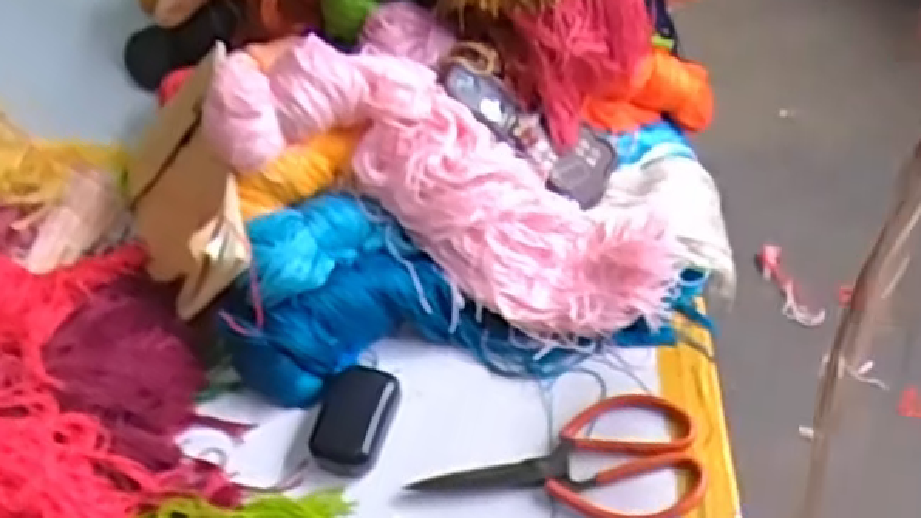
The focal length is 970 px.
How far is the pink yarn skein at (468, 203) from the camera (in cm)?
75.8
